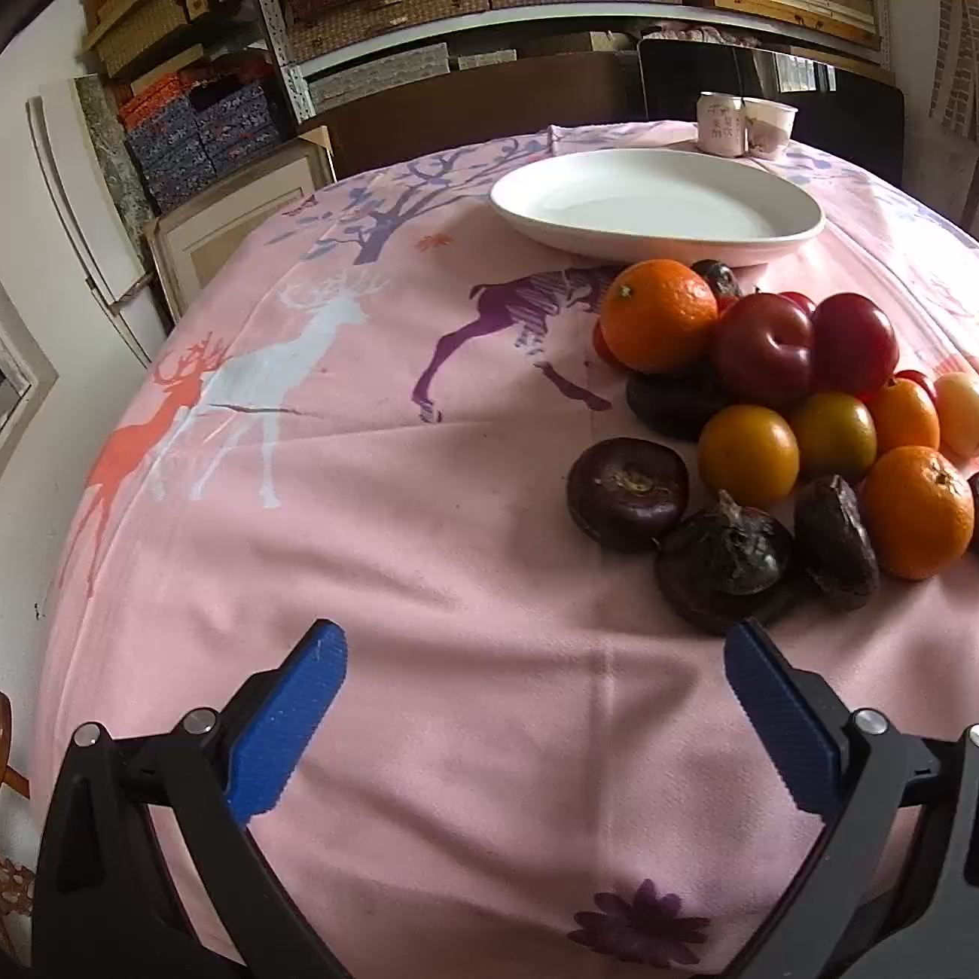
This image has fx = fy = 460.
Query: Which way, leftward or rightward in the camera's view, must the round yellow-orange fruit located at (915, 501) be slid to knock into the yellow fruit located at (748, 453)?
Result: Leftward
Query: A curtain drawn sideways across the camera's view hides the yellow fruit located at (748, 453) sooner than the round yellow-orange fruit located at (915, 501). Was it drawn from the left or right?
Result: Left
